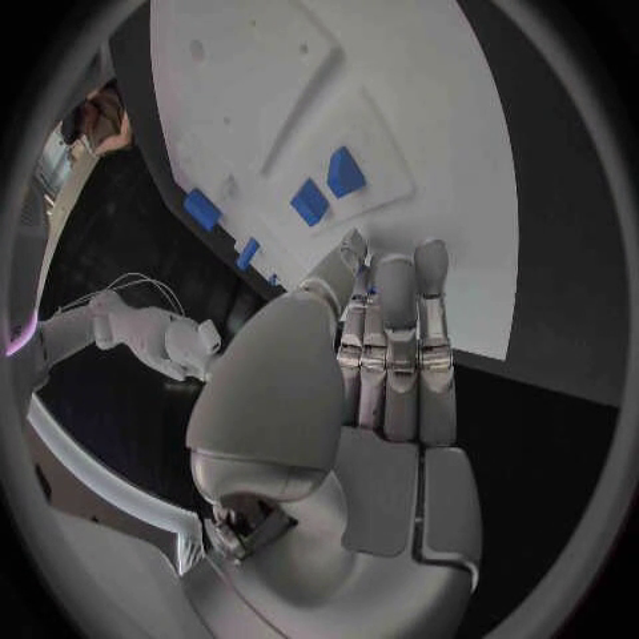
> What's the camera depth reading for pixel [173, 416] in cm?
88.4
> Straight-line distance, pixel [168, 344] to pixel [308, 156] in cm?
35.3
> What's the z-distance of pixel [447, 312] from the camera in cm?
14.0
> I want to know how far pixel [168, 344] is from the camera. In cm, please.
26.7
